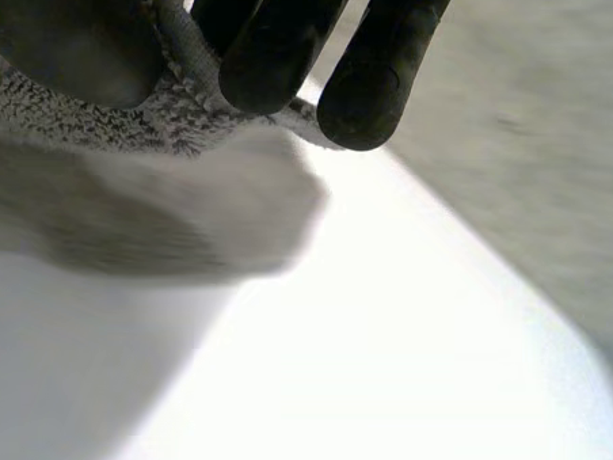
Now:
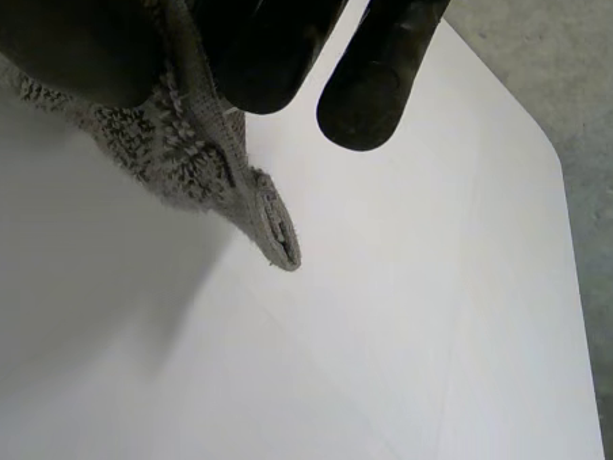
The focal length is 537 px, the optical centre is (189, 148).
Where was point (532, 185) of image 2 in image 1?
[592, 414]
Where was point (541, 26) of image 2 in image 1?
[554, 221]
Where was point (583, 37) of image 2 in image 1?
[600, 233]
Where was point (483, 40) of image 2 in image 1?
[496, 234]
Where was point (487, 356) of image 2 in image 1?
out of view
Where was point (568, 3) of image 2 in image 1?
[578, 200]
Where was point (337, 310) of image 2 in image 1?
out of view
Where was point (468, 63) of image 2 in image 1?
[487, 262]
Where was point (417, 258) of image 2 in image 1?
out of view
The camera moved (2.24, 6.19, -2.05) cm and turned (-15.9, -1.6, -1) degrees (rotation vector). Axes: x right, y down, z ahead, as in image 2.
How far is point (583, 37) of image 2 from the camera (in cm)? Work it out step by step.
Match in image 1: (600, 233)
Lens distortion: too large to triangulate
Estimated depth ≈ 56.7 cm
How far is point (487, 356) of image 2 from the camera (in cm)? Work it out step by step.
Match in image 1: out of view, so can't triangulate
Estimated depth ≈ 27.1 cm
